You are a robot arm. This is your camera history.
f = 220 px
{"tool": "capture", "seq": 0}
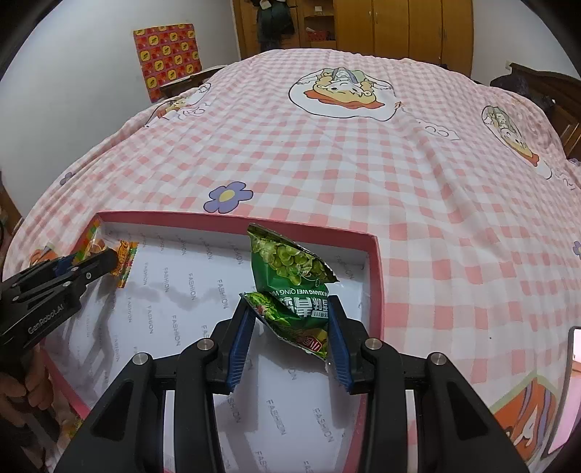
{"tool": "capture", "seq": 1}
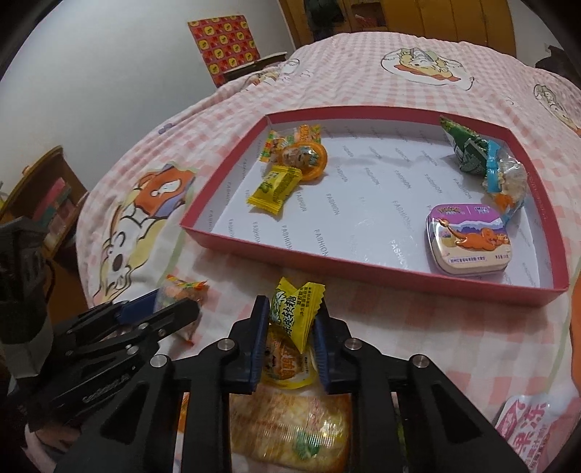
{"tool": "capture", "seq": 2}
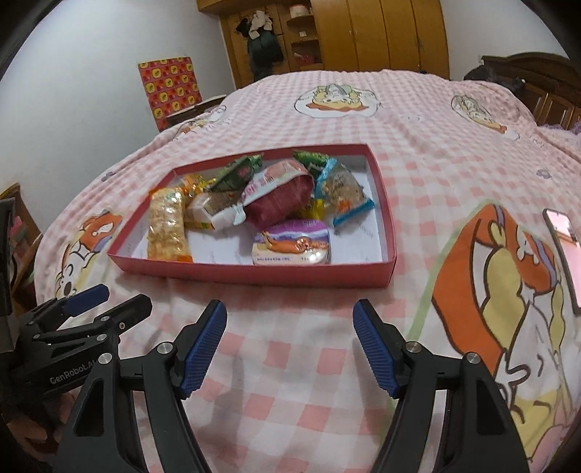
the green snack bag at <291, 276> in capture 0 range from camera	111 mm.
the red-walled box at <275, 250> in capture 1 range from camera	123 mm.
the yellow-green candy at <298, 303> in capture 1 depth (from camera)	104 mm.
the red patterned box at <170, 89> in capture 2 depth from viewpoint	1639 mm.
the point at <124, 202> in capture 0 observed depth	231 mm.
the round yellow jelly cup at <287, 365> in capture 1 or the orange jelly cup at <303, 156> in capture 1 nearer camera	The round yellow jelly cup.
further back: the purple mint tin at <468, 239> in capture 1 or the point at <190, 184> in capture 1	The point at <190, 184> in capture 1.
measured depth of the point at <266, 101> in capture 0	410 mm.
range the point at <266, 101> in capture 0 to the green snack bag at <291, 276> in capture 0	443 mm.
